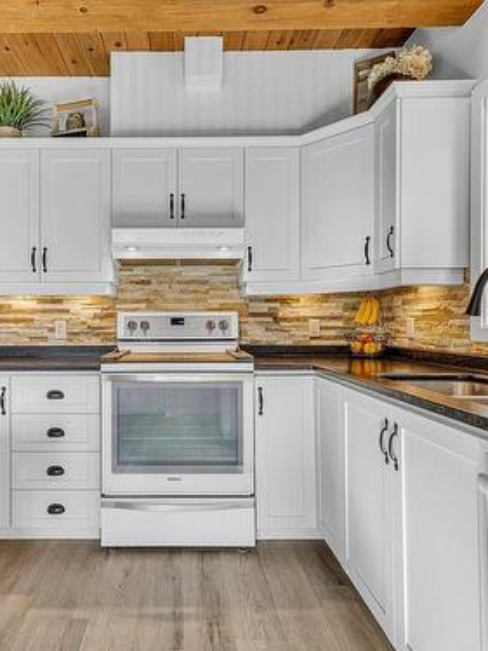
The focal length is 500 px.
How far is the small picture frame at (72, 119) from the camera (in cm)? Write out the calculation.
Edge pixels: (51, 117), (99, 117)
Actual span ~ 29.3 cm
Span in the image = 99 - 51 = 48 px
Depth = focal length * actual span / span in the image = 500 * 29.3 / 48 = 305.2 cm
